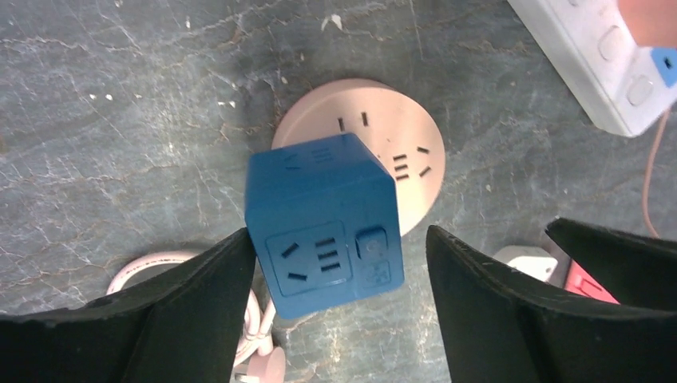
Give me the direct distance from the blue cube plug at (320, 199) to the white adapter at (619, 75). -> about 20.1 cm
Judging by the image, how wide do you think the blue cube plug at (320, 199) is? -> about 5.7 cm
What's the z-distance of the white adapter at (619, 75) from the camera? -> about 20.3 cm
